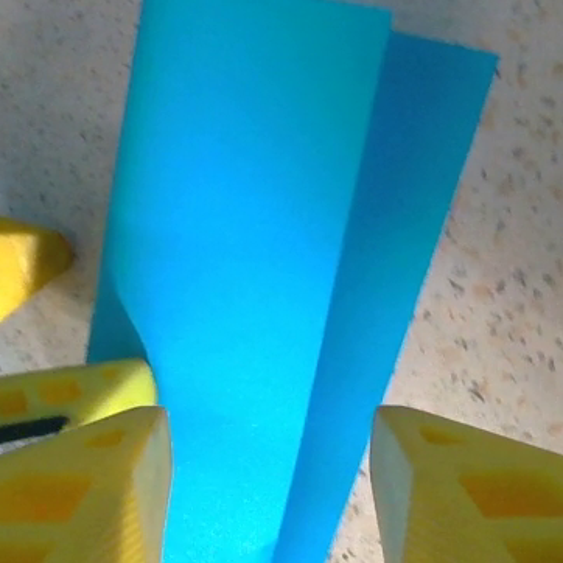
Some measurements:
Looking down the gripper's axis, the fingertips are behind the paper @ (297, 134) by 7.2 cm.
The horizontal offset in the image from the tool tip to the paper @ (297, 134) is 0.7 cm right.
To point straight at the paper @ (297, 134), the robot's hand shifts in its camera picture up.
